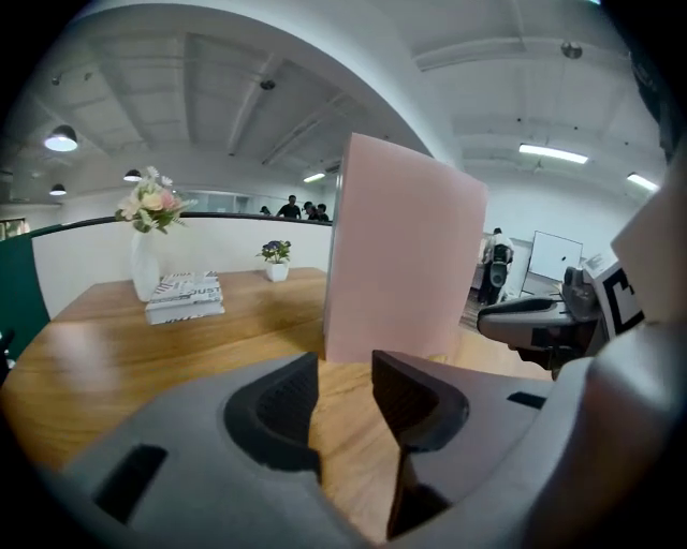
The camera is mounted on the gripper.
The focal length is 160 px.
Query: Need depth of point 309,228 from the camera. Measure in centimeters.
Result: 80.2 cm.
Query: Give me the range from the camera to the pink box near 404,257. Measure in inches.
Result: 7.9 in.
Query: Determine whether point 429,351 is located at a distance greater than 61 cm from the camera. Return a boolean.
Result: False
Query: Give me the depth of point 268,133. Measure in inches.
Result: 126.2 in.
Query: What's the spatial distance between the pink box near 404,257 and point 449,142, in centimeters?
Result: 355.0 cm.
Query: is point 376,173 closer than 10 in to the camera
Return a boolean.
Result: True
